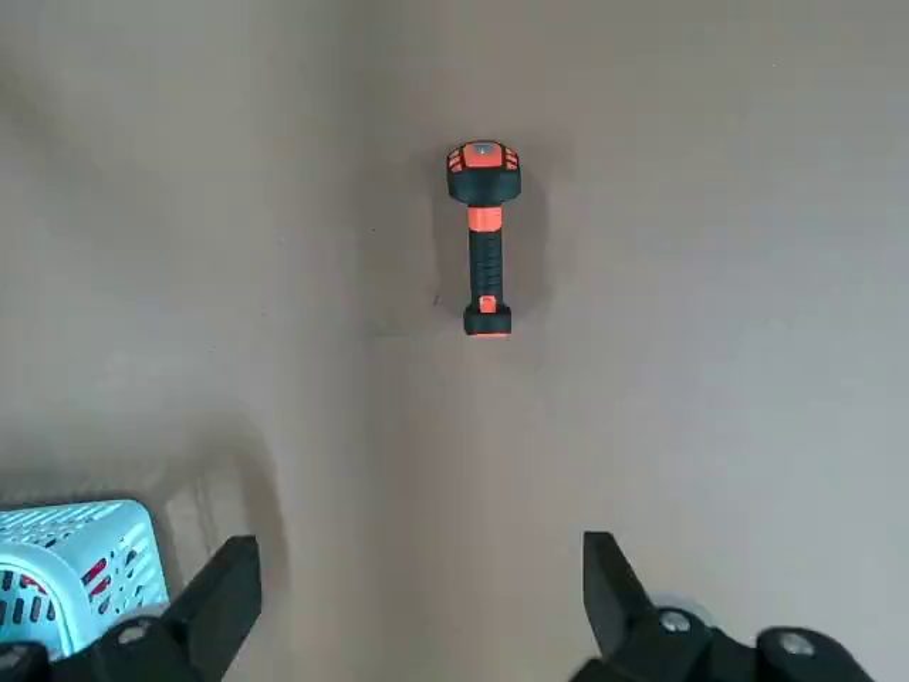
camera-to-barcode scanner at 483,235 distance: 0.522 metres
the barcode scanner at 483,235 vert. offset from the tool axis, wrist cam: 0.114 metres up
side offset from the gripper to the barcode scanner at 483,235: 0.033 metres right
